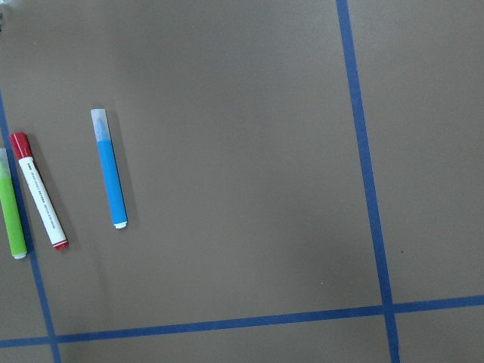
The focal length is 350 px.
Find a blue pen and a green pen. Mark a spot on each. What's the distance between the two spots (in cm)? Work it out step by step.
Blue pen: at (100, 120), depth ≈ 38.2 cm
Green pen: at (7, 196), depth ≈ 41.4 cm
Offset across the image ≈ 14.9 cm
Depth offset = 41.4 − 38.2 = 3.2 cm
Total distance = √(offset across the image² + depth offset²) = √(14.9² + 3.2²) = 15.2 cm
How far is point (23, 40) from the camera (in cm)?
40.0
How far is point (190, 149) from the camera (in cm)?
37.6
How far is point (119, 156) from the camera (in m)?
0.392
